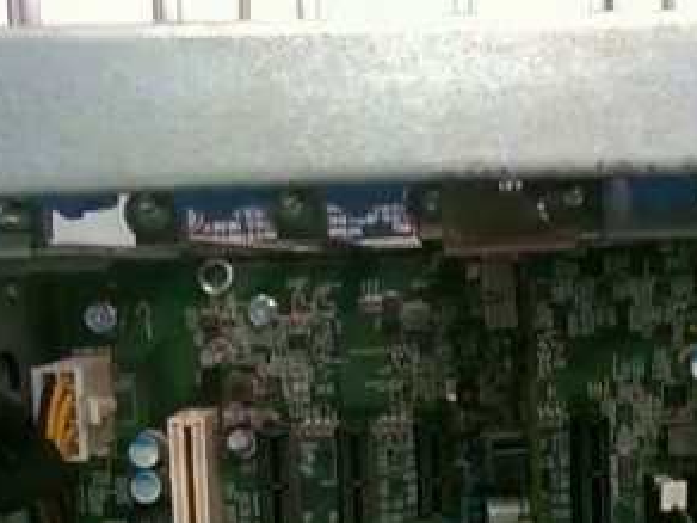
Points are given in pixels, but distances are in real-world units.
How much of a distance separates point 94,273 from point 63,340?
0.063 ft

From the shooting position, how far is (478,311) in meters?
0.244

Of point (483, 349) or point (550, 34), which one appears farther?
point (483, 349)

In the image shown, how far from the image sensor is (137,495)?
243 mm

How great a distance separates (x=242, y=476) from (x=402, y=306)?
61 millimetres

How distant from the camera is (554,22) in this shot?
95 millimetres

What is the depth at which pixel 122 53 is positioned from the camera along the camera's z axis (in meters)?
0.098

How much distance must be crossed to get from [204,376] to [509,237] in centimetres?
13.4

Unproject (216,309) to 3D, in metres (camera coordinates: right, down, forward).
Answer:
(-0.033, 0.013, 0.250)

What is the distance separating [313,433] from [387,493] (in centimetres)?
2.5

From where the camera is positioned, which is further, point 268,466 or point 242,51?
point 268,466

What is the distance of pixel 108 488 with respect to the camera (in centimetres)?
25.2

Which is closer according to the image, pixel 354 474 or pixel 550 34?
pixel 550 34

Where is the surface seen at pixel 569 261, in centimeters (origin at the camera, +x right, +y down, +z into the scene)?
(5.8, 0.0, 24.1)

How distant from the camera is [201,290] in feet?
0.821

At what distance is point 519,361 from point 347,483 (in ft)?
0.179

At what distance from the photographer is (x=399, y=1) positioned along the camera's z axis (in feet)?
0.869

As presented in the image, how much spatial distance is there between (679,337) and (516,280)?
0.150 ft

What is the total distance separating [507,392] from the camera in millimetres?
242

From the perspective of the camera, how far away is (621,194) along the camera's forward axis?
0.436ft

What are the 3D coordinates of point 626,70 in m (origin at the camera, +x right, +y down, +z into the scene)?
(0.028, -0.019, 0.094)
